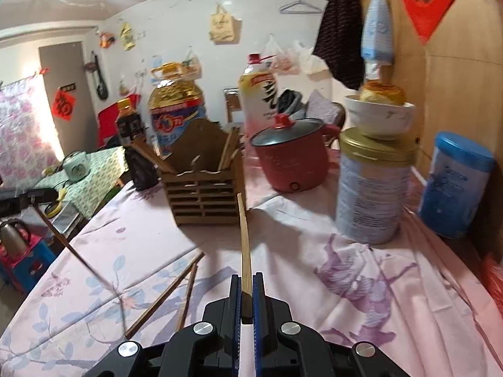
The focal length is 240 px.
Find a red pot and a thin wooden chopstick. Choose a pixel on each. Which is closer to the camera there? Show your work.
Red pot: pixel (291, 151), depth ≈ 45.2 cm
Thin wooden chopstick: pixel (172, 287), depth ≈ 35.2 cm
Comparison: 35.2 < 45.2
Answer: thin wooden chopstick
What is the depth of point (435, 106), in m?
0.44
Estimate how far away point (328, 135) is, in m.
0.48
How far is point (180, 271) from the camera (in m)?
0.38
